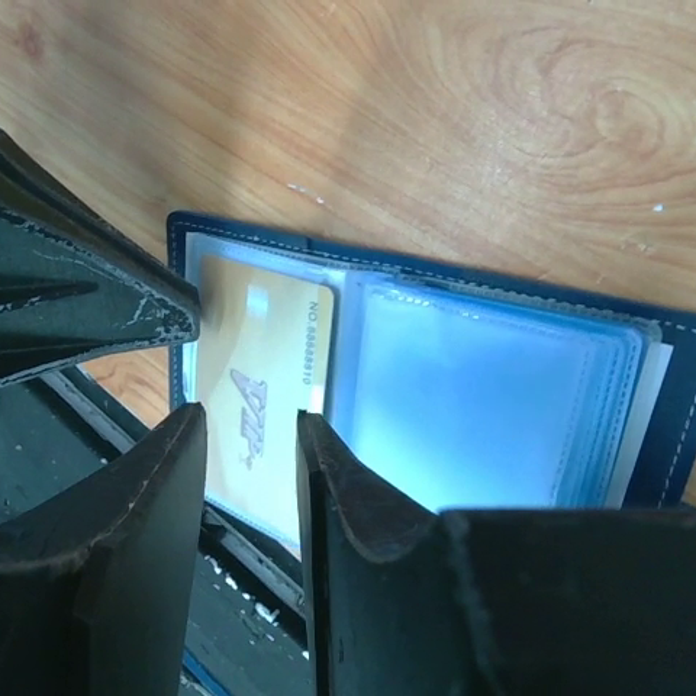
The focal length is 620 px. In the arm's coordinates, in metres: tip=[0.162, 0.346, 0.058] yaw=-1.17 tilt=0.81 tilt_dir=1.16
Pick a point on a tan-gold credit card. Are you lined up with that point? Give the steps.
Tan-gold credit card: pixel (268, 311)
Where the gripper would land if it went straight down: (330, 374)
Gap right in the image ≈ -0.023 m
Gap up in the image ≈ 0.015 m
Image right, in the arm's axes = (cos(yaw), sin(yaw)) = (cos(-1.17), sin(-1.17)) = (0.390, -0.921)
Image up, in the arm's axes = (-sin(yaw), cos(yaw)) = (0.921, 0.390)
Move = gap right · image right + gap up · image up = -0.023 · (0.390, -0.921) + 0.015 · (0.921, 0.390) = (0.005, 0.027) m
Goal = tip + move = (0.162, 0.346) + (0.005, 0.027) = (0.167, 0.373) m
Length of the move = √(0.005² + 0.027²) = 0.027 m
Lined up (within 0.02 m)? 0.027 ≥ 0.02, so no
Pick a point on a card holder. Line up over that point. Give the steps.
Card holder: pixel (580, 370)
Where the gripper would land if it went straight down: (330, 374)
Gap right in the image ≈ 0.064 m
Gap up in the image ≈ 0.015 m
Image right, in the arm's axes = (cos(yaw), sin(yaw)) = (cos(-1.17), sin(-1.17)) = (0.390, -0.921)
Image up, in the arm's axes = (-sin(yaw), cos(yaw)) = (0.921, 0.390)
Move = gap right · image right + gap up · image up = 0.064 · (0.390, -0.921) + 0.015 · (0.921, 0.390) = (0.039, -0.053) m
Goal = tip + move = (0.162, 0.346) + (0.039, -0.053) = (0.201, 0.293) m
Length of the move = √(0.039² + (-0.053)²) = 0.066 m
Lined up already (within 0.02 m)? 0.066 ≥ 0.02, so no
